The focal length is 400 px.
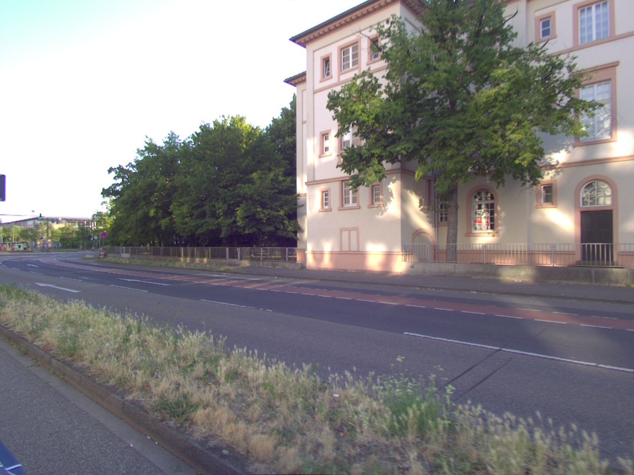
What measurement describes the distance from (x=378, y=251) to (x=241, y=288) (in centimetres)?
771

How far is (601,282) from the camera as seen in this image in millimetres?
13699

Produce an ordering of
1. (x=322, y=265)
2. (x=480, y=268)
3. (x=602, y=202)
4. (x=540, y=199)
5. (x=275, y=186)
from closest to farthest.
(x=480, y=268) < (x=602, y=202) < (x=540, y=199) < (x=322, y=265) < (x=275, y=186)

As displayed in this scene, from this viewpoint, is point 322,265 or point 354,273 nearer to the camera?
point 354,273

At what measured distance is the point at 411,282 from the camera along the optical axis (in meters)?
15.8

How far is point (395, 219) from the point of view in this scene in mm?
18643

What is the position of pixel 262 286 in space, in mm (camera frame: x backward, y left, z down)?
(-14925, 2078, 1810)

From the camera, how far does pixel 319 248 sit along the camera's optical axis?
21556 mm

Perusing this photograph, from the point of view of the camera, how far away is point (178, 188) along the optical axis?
32279mm

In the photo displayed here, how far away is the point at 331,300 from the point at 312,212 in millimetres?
11464

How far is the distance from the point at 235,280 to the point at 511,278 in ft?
37.3

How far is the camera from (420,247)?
1996 cm

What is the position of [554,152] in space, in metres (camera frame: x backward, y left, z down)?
(-18.36, -10.61, -3.70)

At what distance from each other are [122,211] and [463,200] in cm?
2627

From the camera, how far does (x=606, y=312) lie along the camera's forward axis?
9.14 m

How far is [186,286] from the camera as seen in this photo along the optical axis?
47.4ft

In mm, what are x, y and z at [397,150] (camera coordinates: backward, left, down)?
(-15231, -3026, -3232)

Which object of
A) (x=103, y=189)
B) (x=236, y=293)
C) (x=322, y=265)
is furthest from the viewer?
(x=103, y=189)

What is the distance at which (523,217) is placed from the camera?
18.7 m

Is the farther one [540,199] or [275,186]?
[275,186]

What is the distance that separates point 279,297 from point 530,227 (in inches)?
531

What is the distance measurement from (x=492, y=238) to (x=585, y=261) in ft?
12.3

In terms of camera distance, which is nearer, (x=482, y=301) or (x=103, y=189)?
(x=482, y=301)
